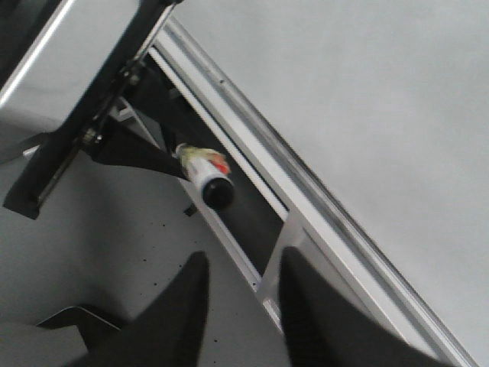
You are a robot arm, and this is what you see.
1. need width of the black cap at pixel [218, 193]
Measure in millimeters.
Just about 15mm.
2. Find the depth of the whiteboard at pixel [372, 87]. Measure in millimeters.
I'd estimate 193mm.
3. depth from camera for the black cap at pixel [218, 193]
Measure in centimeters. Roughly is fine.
Approximately 18cm.
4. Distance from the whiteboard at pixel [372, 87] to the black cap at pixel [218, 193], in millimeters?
Roughly 96mm in a straight line.
